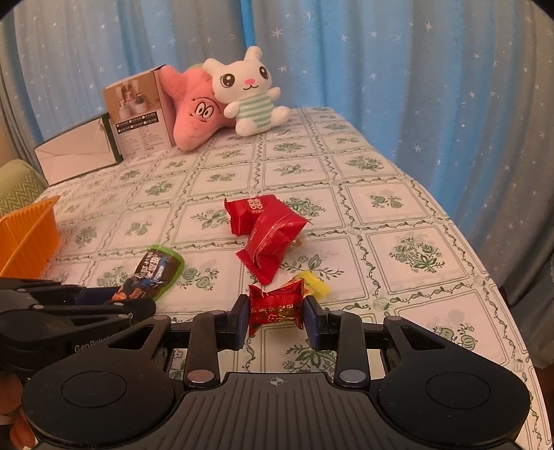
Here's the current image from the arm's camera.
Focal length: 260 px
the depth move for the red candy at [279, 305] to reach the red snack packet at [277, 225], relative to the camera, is farther
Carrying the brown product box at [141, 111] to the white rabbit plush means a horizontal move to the right in the frame.
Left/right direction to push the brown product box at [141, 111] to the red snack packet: right.
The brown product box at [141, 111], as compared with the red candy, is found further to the left in the image.
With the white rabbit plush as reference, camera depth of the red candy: closer.
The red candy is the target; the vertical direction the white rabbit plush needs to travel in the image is down.
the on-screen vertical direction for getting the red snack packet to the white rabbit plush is up
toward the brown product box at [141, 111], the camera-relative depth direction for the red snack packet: farther
